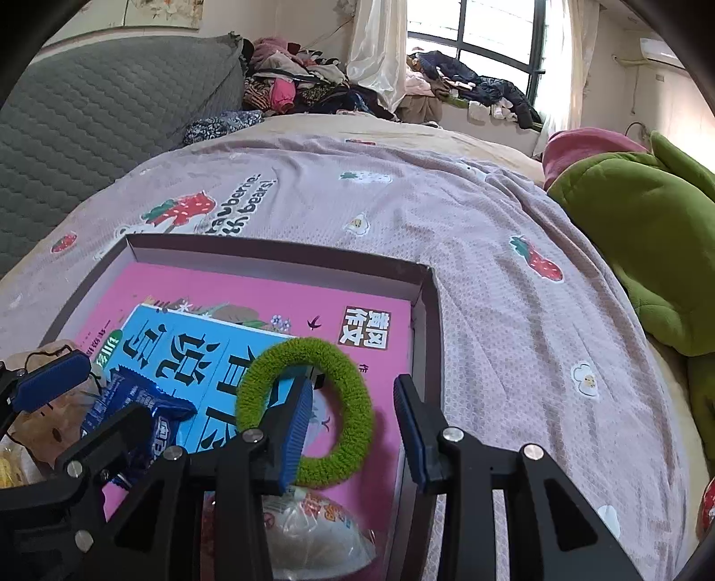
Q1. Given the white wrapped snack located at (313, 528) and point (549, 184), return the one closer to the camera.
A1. The closer one is the white wrapped snack located at (313, 528).

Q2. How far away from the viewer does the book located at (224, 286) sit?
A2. Its depth is about 7.9 inches.

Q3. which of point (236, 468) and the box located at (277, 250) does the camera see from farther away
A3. That would be the box located at (277, 250).

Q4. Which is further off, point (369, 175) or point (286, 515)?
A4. point (369, 175)

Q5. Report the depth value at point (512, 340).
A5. The camera is 7.2 inches from point (512, 340).

